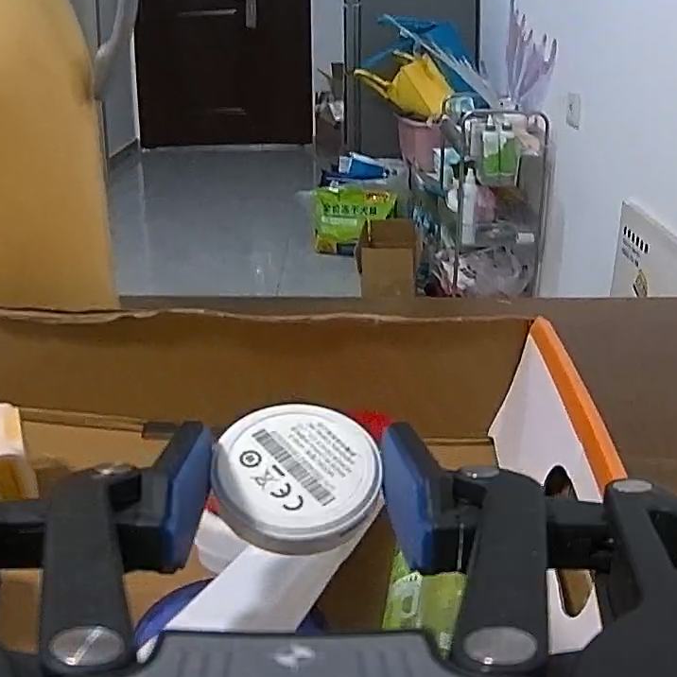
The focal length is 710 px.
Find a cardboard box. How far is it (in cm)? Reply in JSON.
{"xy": [387, 254], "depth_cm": 202.8}
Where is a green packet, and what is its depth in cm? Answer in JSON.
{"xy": [418, 600], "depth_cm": 20.3}
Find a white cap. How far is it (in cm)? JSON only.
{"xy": [297, 481], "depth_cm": 13.6}
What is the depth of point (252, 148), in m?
4.627
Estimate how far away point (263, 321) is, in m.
0.320
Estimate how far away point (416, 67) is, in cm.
245.5
